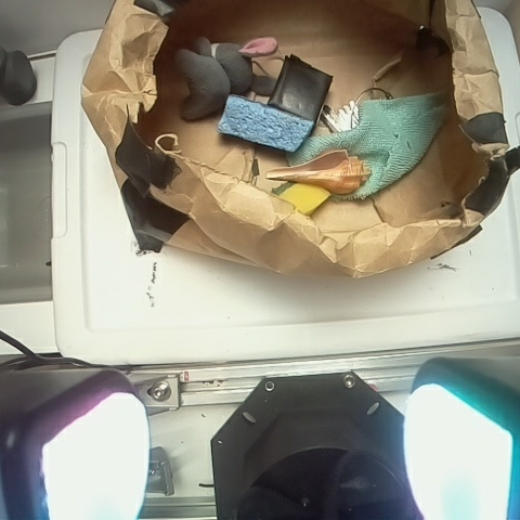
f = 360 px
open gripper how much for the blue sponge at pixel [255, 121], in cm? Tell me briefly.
Measured across, the blue sponge at pixel [255, 121] comes to 2.7 cm.
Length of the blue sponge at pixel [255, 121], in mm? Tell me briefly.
Measured end to end, the blue sponge at pixel [255, 121] is approximately 63 mm.
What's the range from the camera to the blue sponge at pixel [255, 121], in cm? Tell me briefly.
The blue sponge at pixel [255, 121] appears at a camera distance of 26.3 cm.
